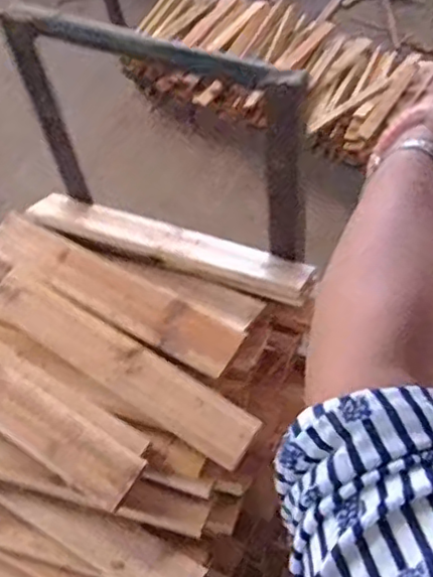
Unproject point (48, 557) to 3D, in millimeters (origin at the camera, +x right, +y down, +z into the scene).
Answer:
(-252, 405, 948)

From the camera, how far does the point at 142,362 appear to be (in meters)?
1.019

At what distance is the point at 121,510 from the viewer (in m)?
0.949

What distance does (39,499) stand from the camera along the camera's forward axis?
991 millimetres

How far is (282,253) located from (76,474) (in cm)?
49.3

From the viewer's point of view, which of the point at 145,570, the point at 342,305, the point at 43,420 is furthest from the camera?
the point at 43,420

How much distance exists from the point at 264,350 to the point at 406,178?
677mm

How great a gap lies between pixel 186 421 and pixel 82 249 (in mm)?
366

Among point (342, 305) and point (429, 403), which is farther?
point (342, 305)

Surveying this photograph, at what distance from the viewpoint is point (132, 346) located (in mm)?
1033

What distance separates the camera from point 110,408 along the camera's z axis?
100.7 centimetres

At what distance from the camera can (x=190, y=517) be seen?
0.935m

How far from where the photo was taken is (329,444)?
0.243 meters

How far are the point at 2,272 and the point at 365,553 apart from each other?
1089 millimetres

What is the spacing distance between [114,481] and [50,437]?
0.125 meters

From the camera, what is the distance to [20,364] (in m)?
1.067

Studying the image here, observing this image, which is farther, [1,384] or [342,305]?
[1,384]

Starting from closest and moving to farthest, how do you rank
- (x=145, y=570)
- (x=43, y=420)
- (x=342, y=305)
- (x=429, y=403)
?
(x=429, y=403) → (x=342, y=305) → (x=145, y=570) → (x=43, y=420)

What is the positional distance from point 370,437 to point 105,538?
2.657 feet

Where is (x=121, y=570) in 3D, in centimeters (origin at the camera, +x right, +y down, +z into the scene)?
(-13.9, 40.9, 90.3)

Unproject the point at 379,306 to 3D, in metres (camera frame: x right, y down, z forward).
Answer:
(0.076, 0.009, 0.295)

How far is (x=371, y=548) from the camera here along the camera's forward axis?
0.205 metres
